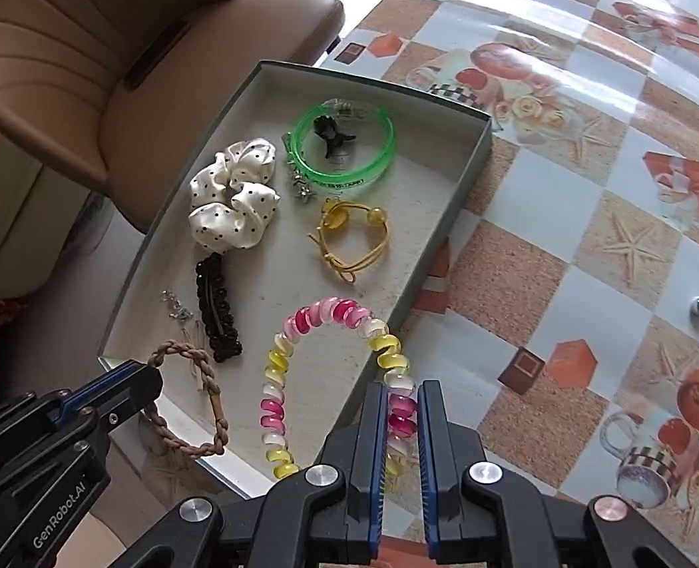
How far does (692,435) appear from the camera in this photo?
0.181 meters

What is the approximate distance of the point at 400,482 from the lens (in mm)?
239

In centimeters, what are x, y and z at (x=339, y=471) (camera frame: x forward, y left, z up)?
(8.0, 0.3, -3.9)

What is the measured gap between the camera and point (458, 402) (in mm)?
240

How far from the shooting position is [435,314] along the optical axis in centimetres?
25.7

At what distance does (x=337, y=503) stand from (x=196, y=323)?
26.2cm

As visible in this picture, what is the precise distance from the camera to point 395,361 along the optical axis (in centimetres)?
12.8

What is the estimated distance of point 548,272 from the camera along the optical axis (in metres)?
0.239

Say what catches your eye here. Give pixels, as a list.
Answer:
- bracelet [210,398]

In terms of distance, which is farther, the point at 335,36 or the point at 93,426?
the point at 335,36

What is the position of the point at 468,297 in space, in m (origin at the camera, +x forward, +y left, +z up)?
(0.253, -0.076, -0.009)

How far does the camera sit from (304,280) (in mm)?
287

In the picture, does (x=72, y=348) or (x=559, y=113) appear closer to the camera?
(x=559, y=113)

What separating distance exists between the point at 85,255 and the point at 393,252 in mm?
1382

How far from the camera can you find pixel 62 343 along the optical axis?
1.197 m

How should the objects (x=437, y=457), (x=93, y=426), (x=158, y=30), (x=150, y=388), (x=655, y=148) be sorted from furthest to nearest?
(x=158, y=30) > (x=655, y=148) > (x=150, y=388) > (x=93, y=426) > (x=437, y=457)

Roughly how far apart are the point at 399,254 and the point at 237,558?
0.739 feet

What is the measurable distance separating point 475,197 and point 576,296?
9.6cm
